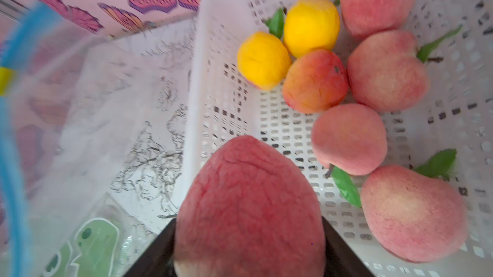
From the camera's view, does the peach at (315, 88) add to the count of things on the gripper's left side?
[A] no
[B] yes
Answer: A
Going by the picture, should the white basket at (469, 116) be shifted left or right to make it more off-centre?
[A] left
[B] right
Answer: B
